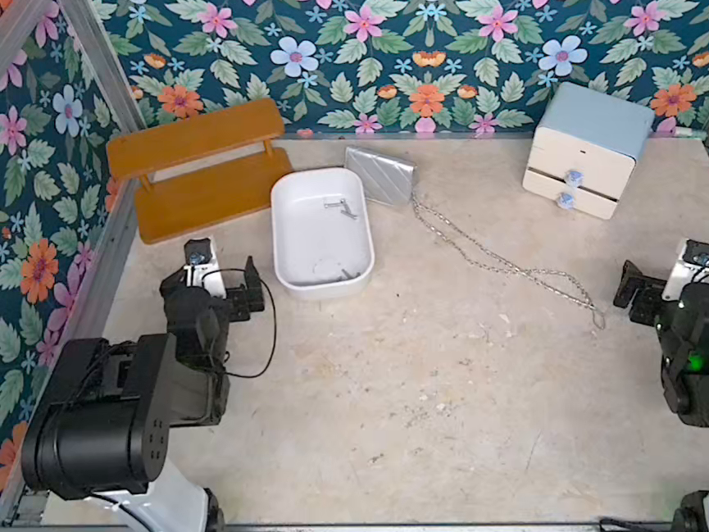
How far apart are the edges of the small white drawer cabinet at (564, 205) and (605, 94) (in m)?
0.212
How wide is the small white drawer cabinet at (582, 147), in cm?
18.0
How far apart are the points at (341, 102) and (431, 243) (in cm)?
34.5
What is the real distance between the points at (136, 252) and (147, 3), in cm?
43.1
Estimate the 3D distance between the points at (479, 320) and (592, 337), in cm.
17.9
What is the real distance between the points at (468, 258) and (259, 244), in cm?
36.7
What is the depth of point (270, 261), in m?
0.966
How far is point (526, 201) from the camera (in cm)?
113.6
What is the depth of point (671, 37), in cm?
108.8
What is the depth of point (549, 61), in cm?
112.9
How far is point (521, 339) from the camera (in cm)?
95.3
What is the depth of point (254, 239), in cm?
105.9
